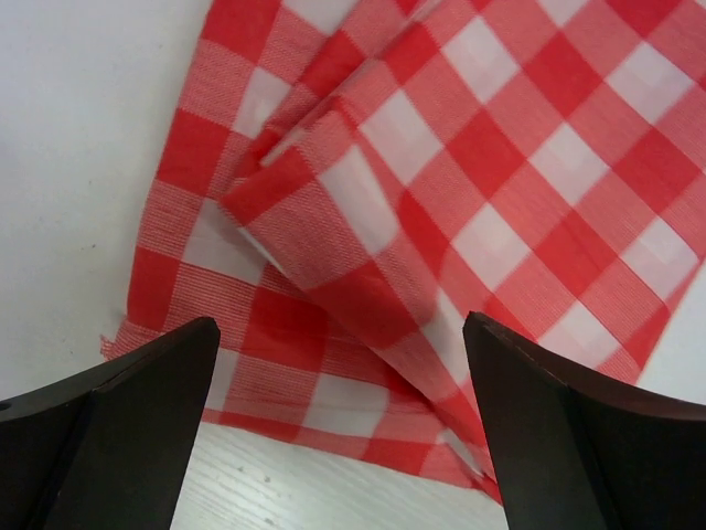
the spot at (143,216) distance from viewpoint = 169 millimetres.
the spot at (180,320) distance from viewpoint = 169 millimetres.
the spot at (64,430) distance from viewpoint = 73 millimetres.
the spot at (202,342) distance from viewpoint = 136 millimetres.
